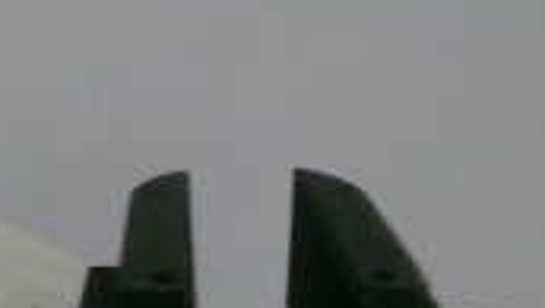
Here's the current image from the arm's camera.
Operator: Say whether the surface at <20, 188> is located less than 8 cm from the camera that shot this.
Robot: no
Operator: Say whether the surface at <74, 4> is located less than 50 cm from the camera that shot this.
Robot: yes
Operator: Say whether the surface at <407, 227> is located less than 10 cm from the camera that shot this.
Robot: no
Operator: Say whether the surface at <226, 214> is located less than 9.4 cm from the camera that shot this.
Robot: no
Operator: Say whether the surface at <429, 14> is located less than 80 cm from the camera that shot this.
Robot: yes
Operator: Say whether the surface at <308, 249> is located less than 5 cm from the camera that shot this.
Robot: no
